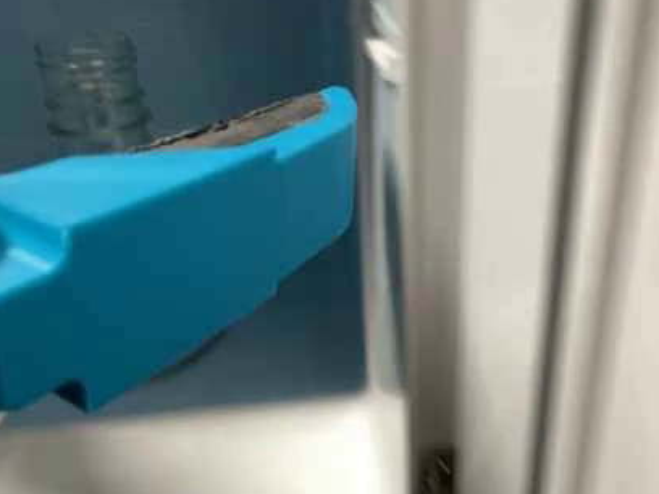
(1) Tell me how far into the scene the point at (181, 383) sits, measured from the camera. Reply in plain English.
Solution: In camera coordinates, the point at (181, 383) has a depth of 31.3cm.
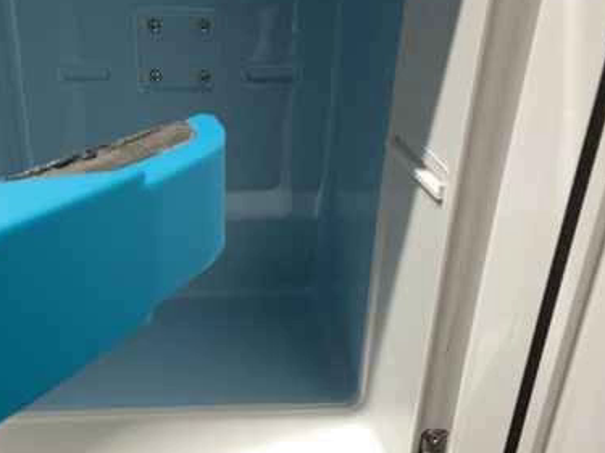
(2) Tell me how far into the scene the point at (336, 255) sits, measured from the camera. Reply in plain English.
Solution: In camera coordinates, the point at (336, 255) has a depth of 45.7cm.
